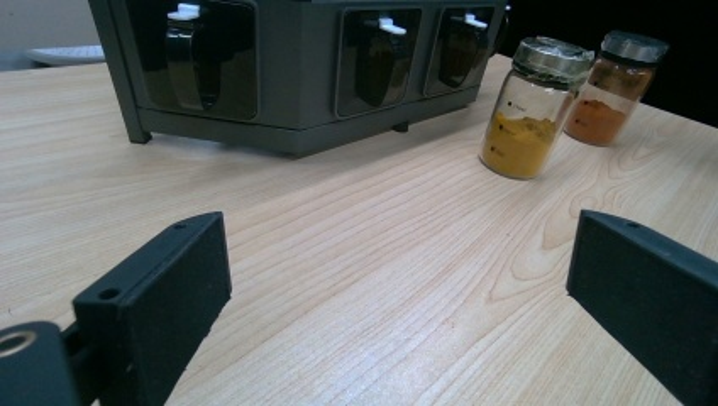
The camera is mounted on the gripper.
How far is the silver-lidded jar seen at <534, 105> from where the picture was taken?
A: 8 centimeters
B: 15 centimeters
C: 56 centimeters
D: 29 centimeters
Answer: D
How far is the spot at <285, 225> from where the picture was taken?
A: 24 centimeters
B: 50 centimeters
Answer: A
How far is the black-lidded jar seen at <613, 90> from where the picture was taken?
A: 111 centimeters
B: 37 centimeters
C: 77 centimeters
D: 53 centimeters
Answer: B
